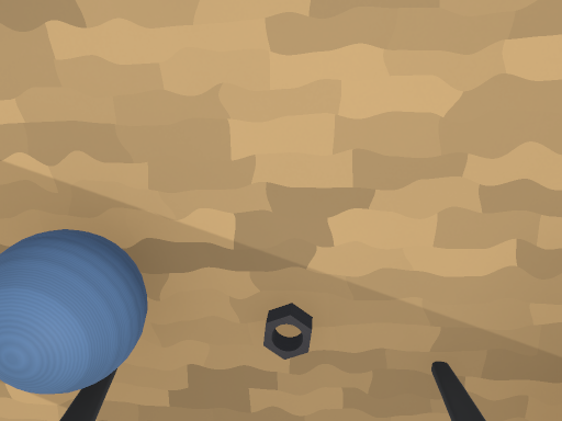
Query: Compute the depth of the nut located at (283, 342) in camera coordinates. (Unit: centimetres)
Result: 13.0 centimetres
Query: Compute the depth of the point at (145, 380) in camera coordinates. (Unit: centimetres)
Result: 14.3 centimetres
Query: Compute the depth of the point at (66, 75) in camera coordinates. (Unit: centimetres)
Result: 11.4 centimetres
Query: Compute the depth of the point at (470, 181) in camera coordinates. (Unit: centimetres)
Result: 11.3 centimetres
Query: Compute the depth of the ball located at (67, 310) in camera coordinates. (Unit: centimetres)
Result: 9.5 centimetres
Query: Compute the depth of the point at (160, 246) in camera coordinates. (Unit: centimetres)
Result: 12.7 centimetres
